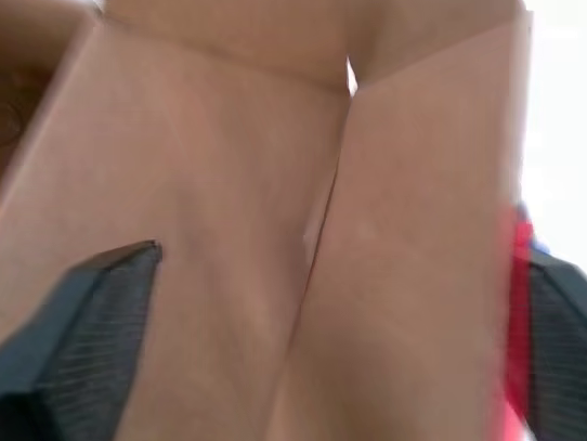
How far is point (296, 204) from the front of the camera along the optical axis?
17.4cm

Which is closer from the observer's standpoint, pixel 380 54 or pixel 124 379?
pixel 124 379

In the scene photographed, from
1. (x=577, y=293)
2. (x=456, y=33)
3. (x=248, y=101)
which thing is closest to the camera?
(x=577, y=293)

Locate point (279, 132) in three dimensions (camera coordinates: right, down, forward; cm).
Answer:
(-0.6, -3.7, 17.9)

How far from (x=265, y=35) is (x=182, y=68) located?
35mm

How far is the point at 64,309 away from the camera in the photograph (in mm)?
66

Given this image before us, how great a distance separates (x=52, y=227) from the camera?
0.12 meters

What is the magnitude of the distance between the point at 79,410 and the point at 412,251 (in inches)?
3.37

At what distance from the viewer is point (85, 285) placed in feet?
0.23

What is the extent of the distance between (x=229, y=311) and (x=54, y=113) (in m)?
0.09

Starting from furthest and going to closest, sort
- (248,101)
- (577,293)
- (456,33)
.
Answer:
(248,101) > (456,33) > (577,293)

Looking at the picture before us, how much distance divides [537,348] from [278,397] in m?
0.10

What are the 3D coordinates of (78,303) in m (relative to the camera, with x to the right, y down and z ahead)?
(-0.034, 0.013, 0.067)

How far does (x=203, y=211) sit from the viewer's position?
0.15 metres

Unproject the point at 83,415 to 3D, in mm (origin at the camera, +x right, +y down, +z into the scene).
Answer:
(-32, 30, 65)

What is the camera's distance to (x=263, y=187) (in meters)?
0.17

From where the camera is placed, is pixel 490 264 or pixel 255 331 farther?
pixel 255 331

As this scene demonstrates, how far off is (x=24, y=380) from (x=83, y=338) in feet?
0.04

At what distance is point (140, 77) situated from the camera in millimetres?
151

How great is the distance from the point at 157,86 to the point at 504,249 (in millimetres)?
127

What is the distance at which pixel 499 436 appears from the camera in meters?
0.08

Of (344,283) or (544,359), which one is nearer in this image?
(544,359)

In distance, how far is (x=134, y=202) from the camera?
0.14 m
